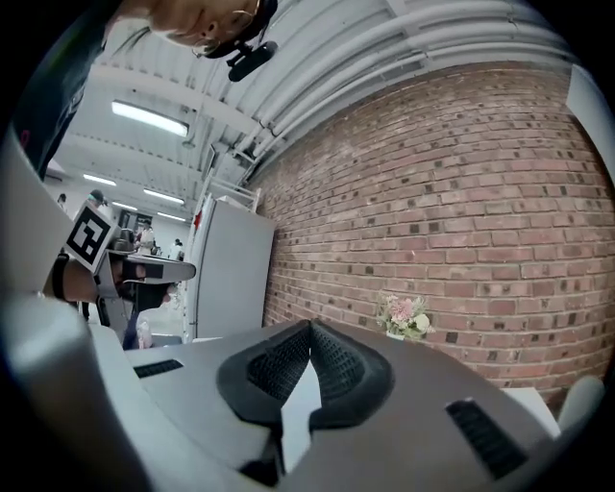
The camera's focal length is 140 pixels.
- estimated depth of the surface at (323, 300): 0.802 m
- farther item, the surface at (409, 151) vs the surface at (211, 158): The surface at (211, 158)
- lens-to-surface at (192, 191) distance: 3.348 m
